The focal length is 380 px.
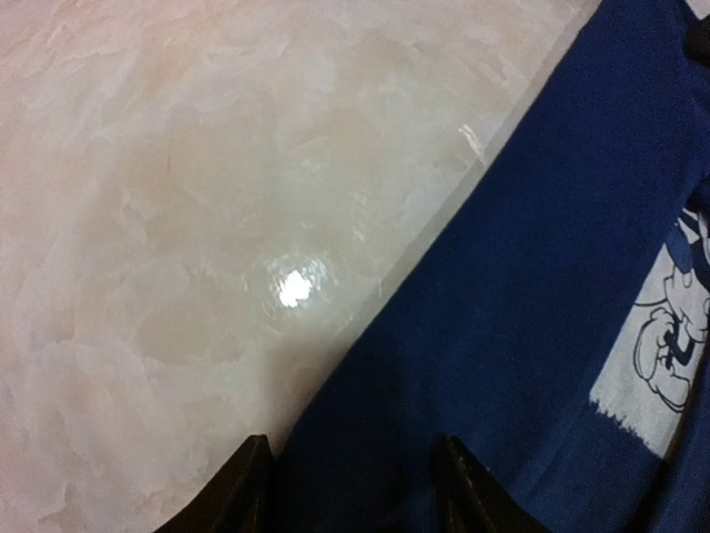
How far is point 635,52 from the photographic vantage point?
14.3 cm

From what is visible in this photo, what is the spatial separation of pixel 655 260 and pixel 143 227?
19.0 centimetres

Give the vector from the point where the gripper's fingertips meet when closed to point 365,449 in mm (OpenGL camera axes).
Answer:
(3, 0, -5)

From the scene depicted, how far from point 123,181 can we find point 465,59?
0.137 metres

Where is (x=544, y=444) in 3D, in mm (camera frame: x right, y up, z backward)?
(62, -59, -101)

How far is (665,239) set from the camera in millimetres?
122

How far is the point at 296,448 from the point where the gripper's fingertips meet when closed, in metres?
0.016

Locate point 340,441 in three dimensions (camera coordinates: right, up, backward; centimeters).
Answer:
(-0.4, -5.1, -9.8)

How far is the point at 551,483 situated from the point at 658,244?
0.104 m

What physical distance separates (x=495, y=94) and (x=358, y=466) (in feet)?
0.458

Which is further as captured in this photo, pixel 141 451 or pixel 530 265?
pixel 530 265

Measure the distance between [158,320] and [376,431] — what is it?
71 mm

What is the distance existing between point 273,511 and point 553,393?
0.307 ft

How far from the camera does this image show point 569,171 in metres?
0.123

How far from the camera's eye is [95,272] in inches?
3.98

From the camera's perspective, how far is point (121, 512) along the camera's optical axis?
85 mm

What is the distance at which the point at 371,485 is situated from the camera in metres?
0.095

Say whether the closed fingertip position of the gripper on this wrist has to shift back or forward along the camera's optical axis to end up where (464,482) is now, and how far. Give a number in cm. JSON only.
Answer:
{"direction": "back", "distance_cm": 2.4}

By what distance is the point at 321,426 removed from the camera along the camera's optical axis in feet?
0.323

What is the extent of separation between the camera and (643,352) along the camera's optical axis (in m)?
0.113

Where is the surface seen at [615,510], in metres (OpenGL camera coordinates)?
(0.100, -0.095, -0.097)

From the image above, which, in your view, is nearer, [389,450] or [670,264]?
[389,450]

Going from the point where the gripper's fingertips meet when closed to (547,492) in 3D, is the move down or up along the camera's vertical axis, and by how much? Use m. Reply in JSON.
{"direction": "down", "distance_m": 0.024}

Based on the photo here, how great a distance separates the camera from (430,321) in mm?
108

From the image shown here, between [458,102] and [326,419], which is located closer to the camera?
[326,419]
